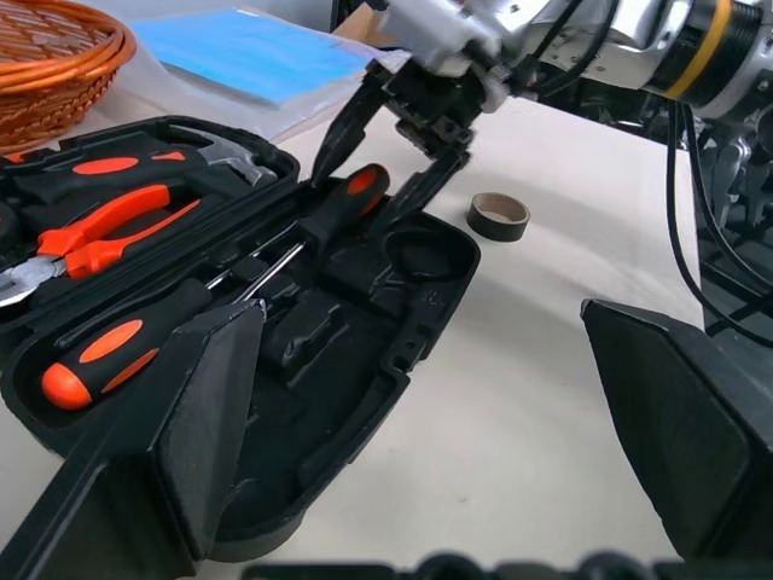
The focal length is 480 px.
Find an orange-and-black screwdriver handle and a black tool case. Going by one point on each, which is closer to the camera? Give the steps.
Orange-and-black screwdriver handle: pixel (122, 349), depth ≈ 20.0 cm
Black tool case: pixel (360, 311), depth ≈ 26.3 cm
Compare the depths: 20.0 < 26.3
Answer: orange-and-black screwdriver handle
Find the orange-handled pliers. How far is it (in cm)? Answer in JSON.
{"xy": [76, 250], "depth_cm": 23.8}
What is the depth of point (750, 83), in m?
0.259
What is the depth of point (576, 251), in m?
0.385
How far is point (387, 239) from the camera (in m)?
0.305
